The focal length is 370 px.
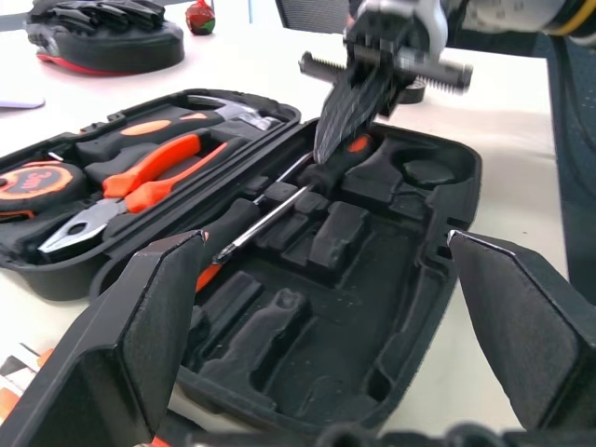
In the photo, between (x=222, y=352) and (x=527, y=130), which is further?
(x=527, y=130)

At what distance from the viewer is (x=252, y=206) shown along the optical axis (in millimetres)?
213

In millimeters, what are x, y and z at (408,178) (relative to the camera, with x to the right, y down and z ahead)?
(80, -34, 266)

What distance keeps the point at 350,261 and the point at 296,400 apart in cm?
8.2

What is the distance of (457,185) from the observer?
0.806 ft

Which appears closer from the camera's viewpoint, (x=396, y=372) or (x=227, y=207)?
(x=396, y=372)

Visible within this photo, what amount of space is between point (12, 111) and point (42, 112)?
3.5cm

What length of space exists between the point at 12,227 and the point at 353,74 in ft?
0.714

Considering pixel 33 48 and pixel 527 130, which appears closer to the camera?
pixel 527 130

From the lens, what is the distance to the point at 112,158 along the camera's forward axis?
0.257 m

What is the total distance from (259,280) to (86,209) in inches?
4.28

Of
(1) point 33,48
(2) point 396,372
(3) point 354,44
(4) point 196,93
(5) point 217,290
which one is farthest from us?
(1) point 33,48

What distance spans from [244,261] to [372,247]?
7.4 cm

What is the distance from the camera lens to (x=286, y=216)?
0.705 feet

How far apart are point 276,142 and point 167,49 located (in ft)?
1.211

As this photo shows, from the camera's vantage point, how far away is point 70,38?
19.09 inches

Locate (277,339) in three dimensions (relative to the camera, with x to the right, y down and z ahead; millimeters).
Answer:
(-8, 46, 146)

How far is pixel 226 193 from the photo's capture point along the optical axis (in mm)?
222

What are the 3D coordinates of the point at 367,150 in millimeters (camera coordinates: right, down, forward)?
(55, -59, 289)

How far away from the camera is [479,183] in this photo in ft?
0.789

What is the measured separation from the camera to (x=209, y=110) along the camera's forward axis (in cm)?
36.0

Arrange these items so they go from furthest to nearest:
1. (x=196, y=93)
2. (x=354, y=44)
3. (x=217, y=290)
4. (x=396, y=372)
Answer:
1. (x=196, y=93)
2. (x=354, y=44)
3. (x=217, y=290)
4. (x=396, y=372)

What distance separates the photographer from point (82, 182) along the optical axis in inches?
9.02
